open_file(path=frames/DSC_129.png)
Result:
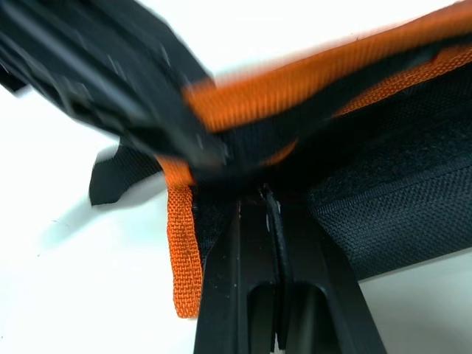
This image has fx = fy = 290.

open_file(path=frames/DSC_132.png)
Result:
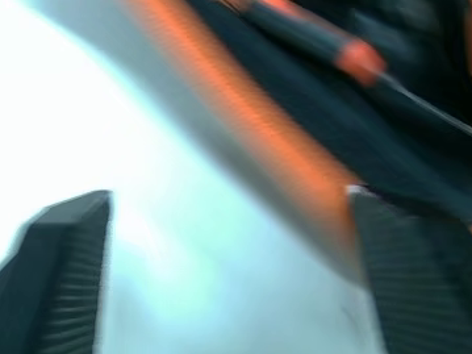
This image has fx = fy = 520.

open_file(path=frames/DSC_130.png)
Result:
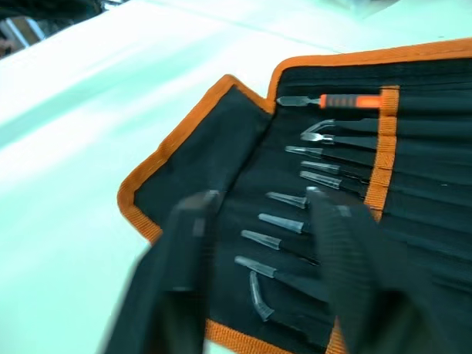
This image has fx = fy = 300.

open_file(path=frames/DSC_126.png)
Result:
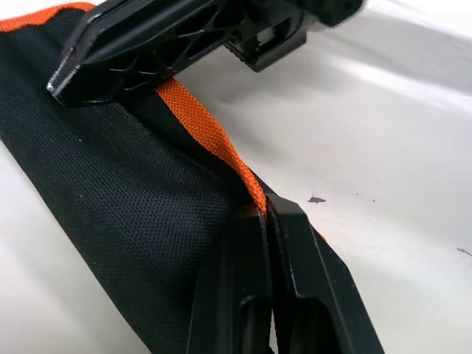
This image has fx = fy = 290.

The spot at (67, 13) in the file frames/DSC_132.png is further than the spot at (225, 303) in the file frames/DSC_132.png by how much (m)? 0.055 metres
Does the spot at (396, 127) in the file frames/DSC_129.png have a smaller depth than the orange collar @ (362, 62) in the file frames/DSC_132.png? Yes
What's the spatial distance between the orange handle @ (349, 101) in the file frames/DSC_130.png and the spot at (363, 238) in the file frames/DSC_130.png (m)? 0.156 metres
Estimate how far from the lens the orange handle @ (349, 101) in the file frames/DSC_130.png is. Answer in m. 0.200 metres
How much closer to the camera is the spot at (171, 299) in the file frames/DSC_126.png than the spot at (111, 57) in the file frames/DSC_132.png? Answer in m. 0.080 metres
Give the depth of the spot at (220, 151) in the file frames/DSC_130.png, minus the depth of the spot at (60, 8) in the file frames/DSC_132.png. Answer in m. 0.031 metres
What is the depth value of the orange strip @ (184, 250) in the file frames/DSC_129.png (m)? 0.098 metres
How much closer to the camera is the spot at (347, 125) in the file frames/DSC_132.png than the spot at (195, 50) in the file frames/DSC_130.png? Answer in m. 0.229 metres
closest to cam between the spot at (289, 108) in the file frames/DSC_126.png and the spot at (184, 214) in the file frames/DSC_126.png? The spot at (184, 214) in the file frames/DSC_126.png
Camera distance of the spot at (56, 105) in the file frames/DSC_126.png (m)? 0.111 metres
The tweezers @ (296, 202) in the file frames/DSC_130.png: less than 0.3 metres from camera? Yes
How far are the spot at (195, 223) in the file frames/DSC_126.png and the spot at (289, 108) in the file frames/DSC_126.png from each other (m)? 0.083 metres
